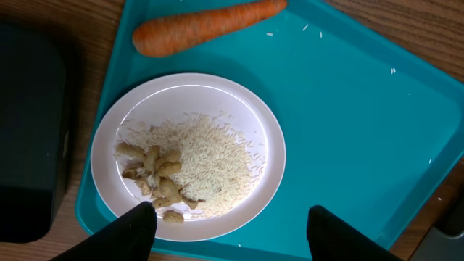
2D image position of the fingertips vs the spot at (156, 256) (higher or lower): Higher.
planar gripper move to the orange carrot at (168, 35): 5 cm to the left, 6 cm up.
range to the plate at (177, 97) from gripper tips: 14 cm.
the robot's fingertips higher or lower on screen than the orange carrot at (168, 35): Lower.
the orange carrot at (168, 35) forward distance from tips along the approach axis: 11 cm.
